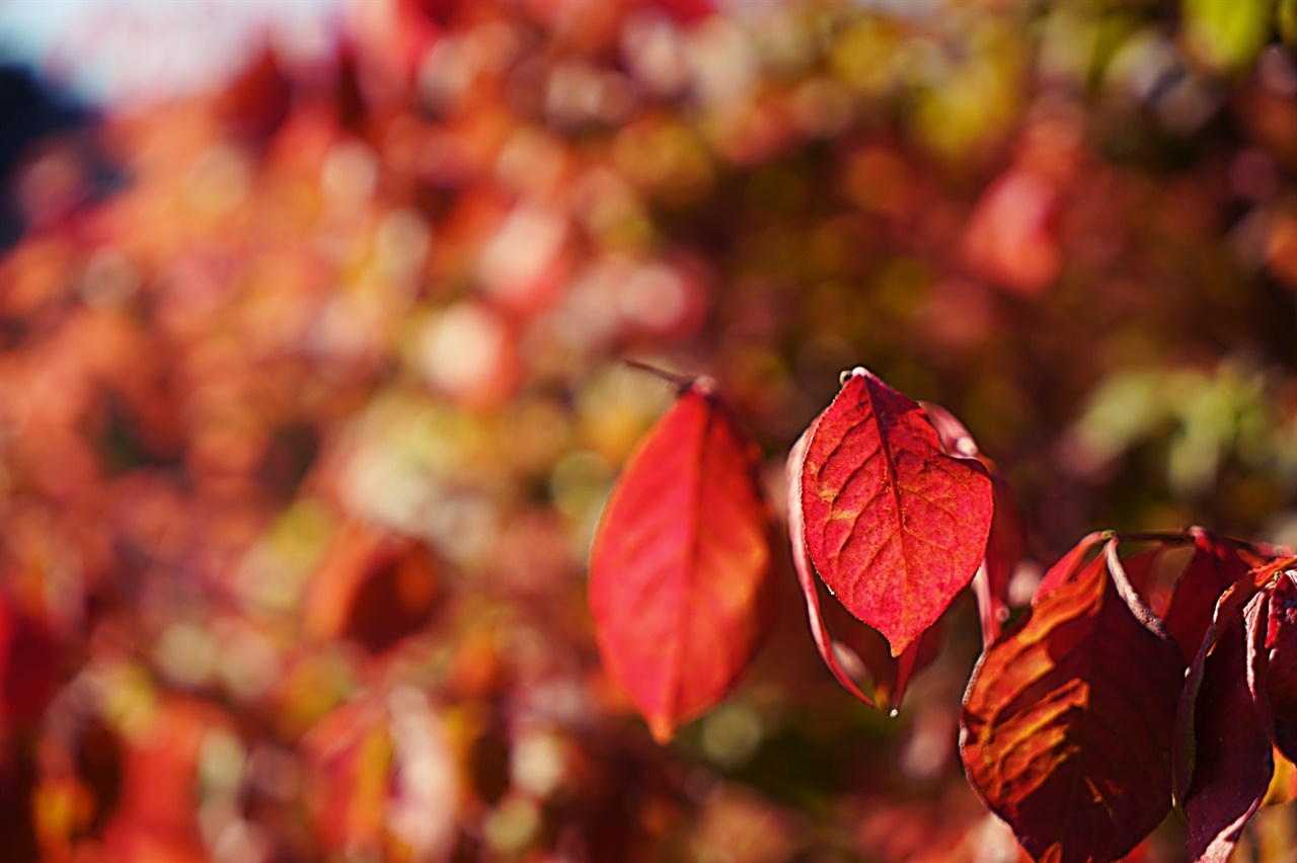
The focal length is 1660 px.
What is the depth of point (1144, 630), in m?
0.216
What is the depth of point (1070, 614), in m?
0.218
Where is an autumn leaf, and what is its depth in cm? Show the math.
Position in the image: (681, 564)
Edge pixels: (663, 740), (702, 385)
Size in the image = sqrt((702 - 663)^2 + (740 - 385)^2) = 357 px
Physical size ≈ 5.3 cm
Distance = focal length * physical size / size in the image = 1660 * 5.3 / 357 = 24.6 cm
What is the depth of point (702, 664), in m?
0.247
